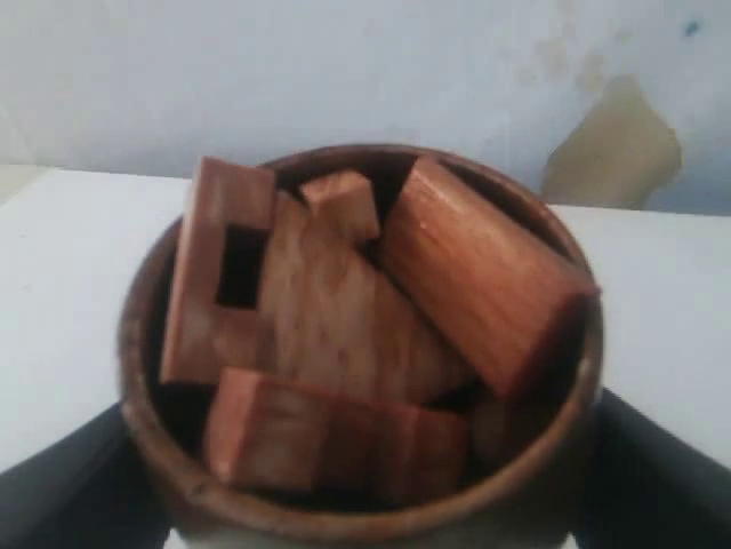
<question>Can you see whether the brown wood-grain cup @ [360, 344] or the surface at [215, 511] is farther from the camera?</question>
<answer>Looks like the brown wood-grain cup @ [360, 344].</answer>
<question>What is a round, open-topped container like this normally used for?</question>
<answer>It is normally used for holding things, such as drinks or small objects.</answer>
<question>I want to know how far the surface at [524, 283] is from the camera. Measure in cm. No need to be exact.</question>
<answer>About 9 centimeters.</answer>
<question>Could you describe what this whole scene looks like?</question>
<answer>A round, brown-rimmed container holding several reddish-brown wooden blocks sits in front of a plain white surface. Behind it is a pale wall with brownish stains or bare patches. Dark, blurry shapes show at the lower left and right edges, probably the gripper's fingers.</answer>
<question>The surface at [222, 116] farther than the surface at [583, 519] by? Measure in cm. No need to be exact.</question>
<answer>The surface at [222, 116] is farther by 45 centimeters.</answer>
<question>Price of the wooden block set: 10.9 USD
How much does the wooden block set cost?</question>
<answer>The wooden block set costs 10.9 USD.</answer>
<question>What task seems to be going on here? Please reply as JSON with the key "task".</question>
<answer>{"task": "gripping or moving a round container filled with wooden blocks"}</answer>
